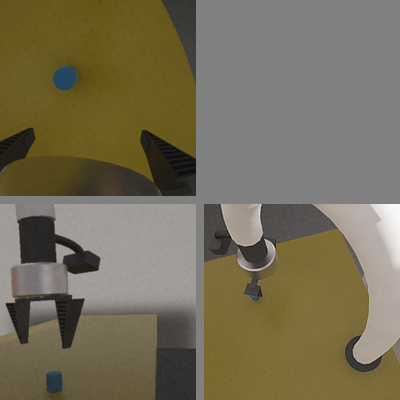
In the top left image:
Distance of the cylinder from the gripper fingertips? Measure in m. 0.072 m
